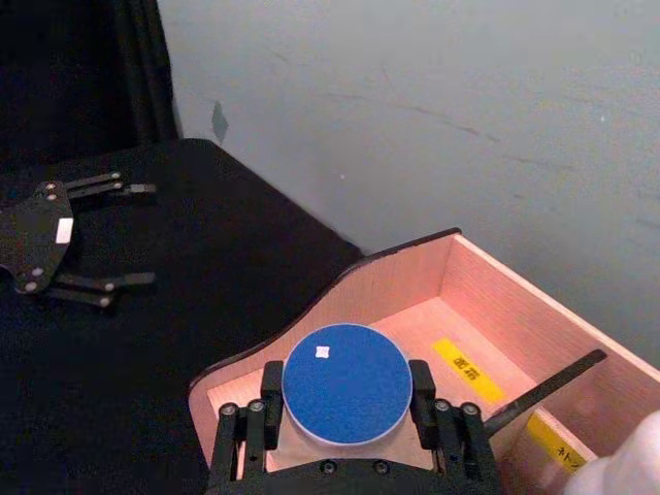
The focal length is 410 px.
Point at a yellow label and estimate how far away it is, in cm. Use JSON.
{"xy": [457, 360], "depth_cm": 25.1}
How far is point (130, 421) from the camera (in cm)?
30.2
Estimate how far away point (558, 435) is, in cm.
16.8
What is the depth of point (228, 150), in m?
0.722
